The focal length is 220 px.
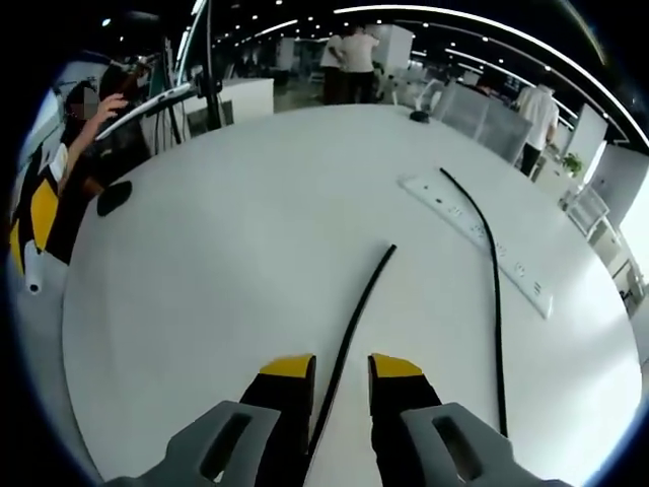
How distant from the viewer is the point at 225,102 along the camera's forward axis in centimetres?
130.4

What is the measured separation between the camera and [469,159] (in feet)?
1.440

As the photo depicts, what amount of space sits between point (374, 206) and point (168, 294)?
25.5cm

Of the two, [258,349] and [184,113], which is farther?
[184,113]

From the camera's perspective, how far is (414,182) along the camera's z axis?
31.4 centimetres

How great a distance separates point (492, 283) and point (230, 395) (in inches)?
11.18

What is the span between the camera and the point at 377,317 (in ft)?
0.565

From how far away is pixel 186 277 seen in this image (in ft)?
0.578

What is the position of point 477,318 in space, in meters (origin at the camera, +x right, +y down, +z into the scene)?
(0.144, 0.066, 0.174)

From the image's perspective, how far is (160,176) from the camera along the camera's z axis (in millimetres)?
294

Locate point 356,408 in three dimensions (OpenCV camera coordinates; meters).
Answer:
(0.017, 0.111, 0.124)

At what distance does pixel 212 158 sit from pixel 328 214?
265 millimetres

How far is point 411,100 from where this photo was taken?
2089mm

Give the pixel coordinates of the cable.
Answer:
[364,298]

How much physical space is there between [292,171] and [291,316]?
0.718ft

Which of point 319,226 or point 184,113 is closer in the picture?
point 319,226

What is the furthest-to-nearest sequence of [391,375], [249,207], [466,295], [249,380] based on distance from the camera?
1. [249,207]
2. [466,295]
3. [249,380]
4. [391,375]

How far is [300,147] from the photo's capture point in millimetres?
358
